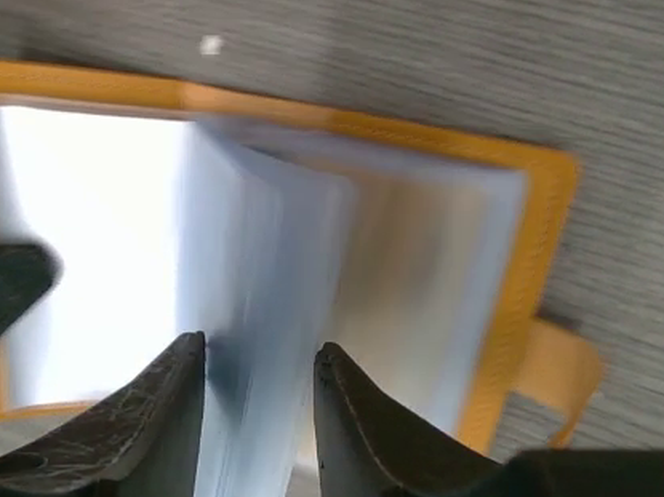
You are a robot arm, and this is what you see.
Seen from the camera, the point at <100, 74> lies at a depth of 15.9 cm.
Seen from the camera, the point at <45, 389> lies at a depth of 18.3 cm.
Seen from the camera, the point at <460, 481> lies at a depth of 7.1 cm.
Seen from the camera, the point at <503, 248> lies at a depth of 15.8 cm.
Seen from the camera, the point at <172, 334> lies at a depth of 18.4 cm.
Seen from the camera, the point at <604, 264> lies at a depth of 15.5 cm.
